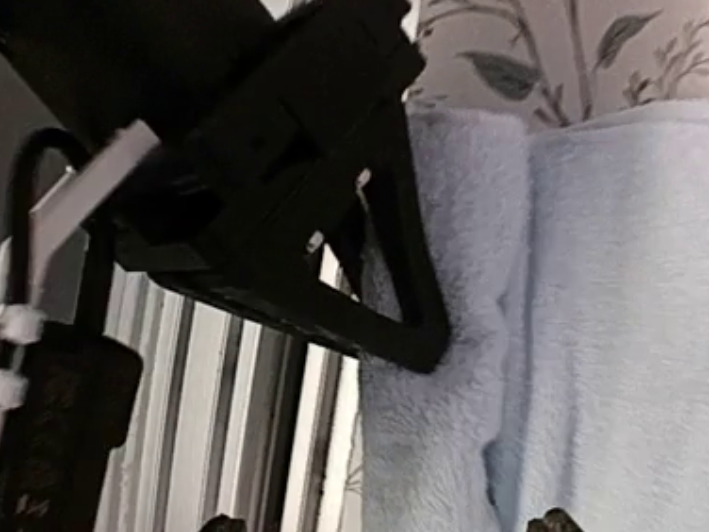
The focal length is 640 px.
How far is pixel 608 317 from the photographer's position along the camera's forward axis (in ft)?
0.63

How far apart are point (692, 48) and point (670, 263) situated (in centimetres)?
7.5

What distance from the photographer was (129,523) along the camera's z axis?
11.03 inches

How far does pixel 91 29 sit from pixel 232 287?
62mm

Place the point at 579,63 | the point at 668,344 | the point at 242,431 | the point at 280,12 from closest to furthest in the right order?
the point at 668,344 < the point at 579,63 < the point at 242,431 < the point at 280,12

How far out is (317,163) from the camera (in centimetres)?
14.0

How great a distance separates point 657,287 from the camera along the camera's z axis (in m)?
0.19

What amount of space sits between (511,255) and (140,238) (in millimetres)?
106

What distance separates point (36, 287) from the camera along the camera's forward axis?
0.353ft

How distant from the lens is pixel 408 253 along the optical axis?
0.17 meters

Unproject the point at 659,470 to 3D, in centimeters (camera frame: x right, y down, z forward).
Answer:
(9.3, 6.5, 17.8)

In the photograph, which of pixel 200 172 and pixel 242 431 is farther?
pixel 242 431

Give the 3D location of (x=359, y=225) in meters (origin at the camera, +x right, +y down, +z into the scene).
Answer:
(0.001, -0.012, 0.184)

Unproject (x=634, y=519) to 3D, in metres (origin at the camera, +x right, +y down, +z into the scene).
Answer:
(0.087, 0.081, 0.179)

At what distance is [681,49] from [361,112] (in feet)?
0.43

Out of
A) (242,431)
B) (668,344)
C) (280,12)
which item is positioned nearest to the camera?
(668,344)

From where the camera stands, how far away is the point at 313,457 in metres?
0.26

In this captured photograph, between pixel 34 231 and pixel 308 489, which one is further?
pixel 308 489

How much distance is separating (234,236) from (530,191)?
0.12 metres

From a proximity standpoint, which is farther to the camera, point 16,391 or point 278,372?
point 278,372

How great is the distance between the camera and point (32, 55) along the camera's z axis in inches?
4.81

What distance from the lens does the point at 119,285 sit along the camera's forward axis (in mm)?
302
